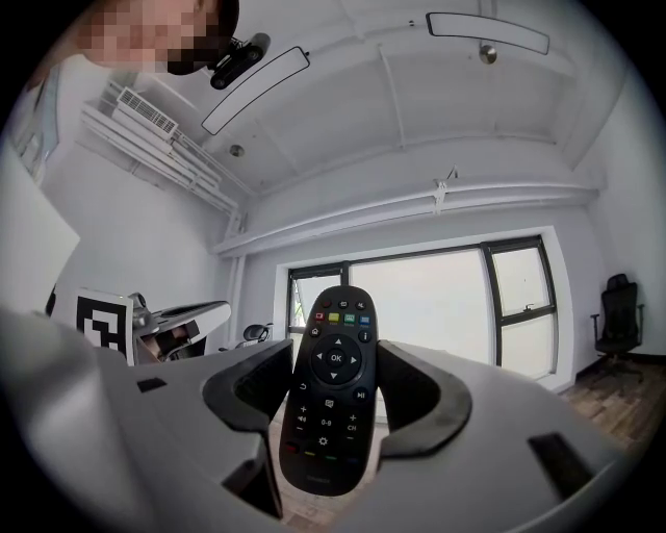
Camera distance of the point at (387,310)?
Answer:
It's 1.64 m away.
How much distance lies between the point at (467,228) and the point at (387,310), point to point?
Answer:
Looks like 1.17 m.
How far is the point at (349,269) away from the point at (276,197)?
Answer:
Best guess: 1.55 m.
